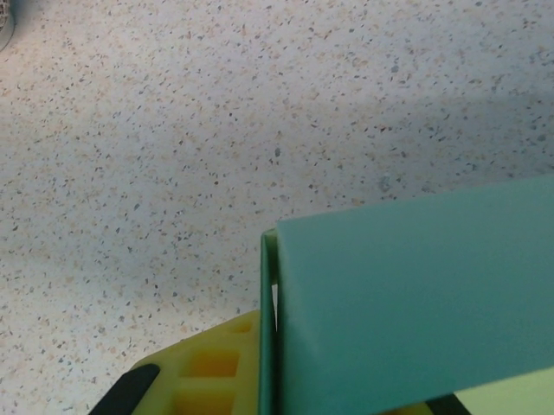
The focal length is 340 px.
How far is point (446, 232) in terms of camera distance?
64mm

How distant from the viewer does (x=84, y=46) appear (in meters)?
0.253

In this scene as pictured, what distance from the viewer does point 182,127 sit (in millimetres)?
219

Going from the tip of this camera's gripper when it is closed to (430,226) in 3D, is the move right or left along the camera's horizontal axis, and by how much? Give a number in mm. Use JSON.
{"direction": "right", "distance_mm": 29}

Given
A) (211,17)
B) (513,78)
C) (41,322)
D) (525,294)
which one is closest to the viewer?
(525,294)

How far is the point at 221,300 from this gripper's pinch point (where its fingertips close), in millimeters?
102

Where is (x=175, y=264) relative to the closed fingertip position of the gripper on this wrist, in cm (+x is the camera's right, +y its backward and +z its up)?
(-6.1, -10.5, 0.0)

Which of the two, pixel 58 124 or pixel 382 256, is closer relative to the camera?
pixel 382 256

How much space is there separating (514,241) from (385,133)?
0.459 feet

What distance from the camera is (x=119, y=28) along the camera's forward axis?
250 millimetres

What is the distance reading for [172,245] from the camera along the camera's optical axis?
201 millimetres

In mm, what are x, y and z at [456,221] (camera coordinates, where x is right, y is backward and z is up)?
(36, -66, -3)

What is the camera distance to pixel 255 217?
195 millimetres

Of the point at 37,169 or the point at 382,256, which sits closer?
the point at 382,256

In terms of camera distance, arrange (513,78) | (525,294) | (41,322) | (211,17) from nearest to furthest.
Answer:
(525,294) < (513,78) < (41,322) < (211,17)

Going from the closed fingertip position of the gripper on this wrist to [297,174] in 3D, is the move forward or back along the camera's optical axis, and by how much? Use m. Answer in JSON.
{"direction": "forward", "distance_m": 0.103}

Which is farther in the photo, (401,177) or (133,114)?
(133,114)

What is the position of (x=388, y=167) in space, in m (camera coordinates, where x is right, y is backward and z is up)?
(0.062, -0.186, 0.022)

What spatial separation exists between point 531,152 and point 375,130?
8.0 cm

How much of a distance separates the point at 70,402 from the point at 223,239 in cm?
12.8

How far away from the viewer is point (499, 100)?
0.182 meters

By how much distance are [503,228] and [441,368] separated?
3.4 centimetres

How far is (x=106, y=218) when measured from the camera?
0.705 ft

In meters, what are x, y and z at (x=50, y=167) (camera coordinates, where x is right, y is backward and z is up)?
(-0.158, -0.233, 0.028)

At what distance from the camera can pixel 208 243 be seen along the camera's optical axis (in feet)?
0.647

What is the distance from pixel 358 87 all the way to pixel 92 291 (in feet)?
0.668

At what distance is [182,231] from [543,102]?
21.2cm
